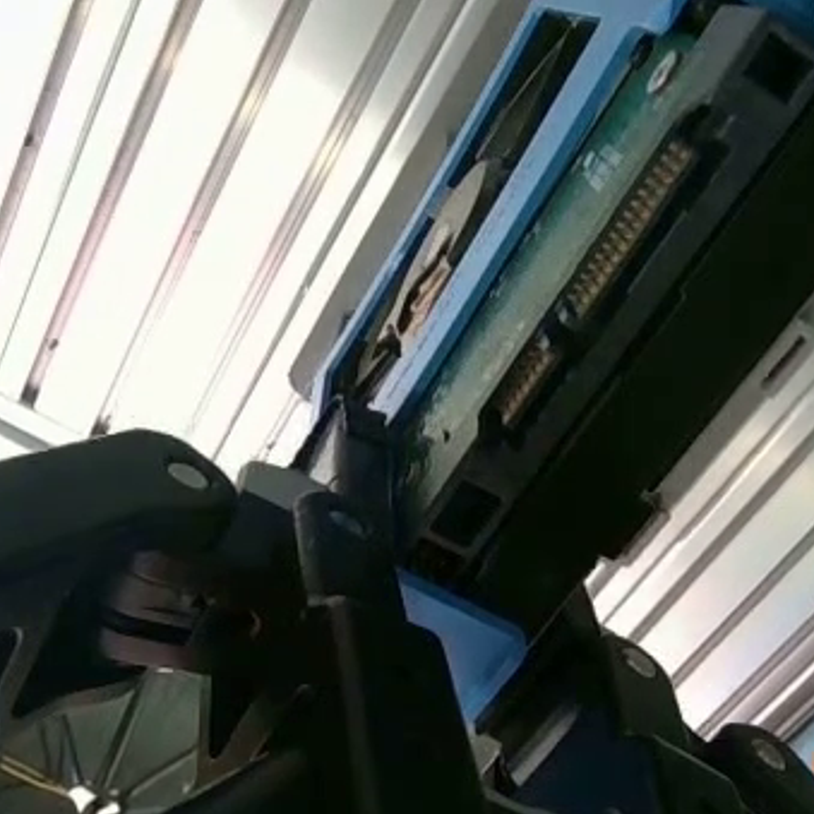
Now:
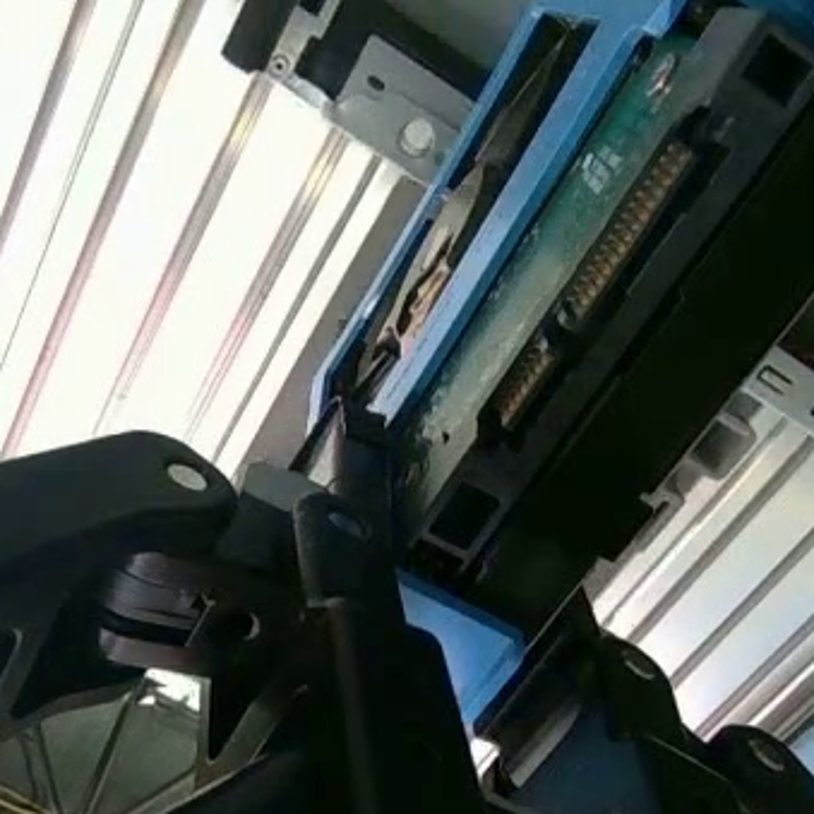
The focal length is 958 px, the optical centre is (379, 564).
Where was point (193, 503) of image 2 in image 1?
on the gripper
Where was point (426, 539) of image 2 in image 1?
moved
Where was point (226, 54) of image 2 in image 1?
out of view
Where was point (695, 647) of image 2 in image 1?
out of view
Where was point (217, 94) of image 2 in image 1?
out of view
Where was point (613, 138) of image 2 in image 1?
moved
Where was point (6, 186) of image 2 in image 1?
out of view
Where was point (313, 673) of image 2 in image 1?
on the gripper
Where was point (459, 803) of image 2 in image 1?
on the gripper
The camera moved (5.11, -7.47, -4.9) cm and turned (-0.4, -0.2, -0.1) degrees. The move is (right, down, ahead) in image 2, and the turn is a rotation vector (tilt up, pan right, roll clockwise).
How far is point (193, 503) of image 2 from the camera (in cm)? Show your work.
Same point in image 1: it moves with the camera, so can't triangulate
Estimated depth ≈ 10.6 cm
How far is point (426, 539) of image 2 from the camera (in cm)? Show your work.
Same point in image 1: it moved, so can't triangulate
Estimated depth ≈ 12.9 cm
